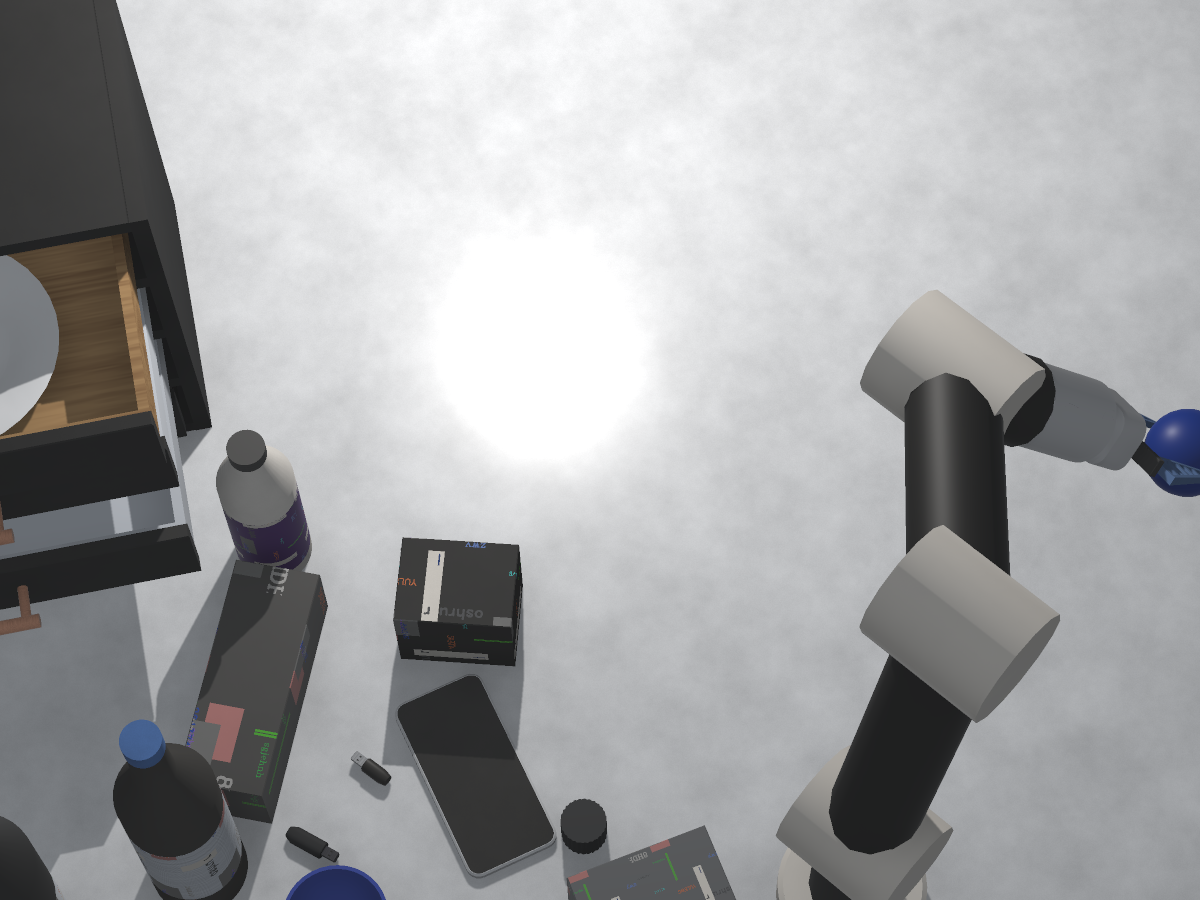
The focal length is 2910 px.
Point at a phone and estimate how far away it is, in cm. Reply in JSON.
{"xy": [475, 776], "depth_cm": 231.0}
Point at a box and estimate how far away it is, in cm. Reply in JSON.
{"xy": [458, 601], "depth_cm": 228.9}
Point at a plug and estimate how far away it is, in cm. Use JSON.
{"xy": [371, 768], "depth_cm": 230.8}
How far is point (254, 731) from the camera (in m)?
2.264
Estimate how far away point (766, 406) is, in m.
2.454
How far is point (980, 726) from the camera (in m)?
2.331
